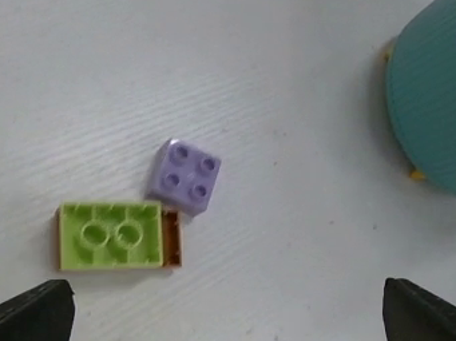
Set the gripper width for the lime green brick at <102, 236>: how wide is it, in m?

0.031

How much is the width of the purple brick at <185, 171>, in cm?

3.4

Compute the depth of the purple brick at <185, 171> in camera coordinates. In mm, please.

280

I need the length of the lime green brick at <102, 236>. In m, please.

0.047

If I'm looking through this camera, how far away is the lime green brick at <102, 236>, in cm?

25.1

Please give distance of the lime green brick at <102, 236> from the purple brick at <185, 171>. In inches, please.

2.3

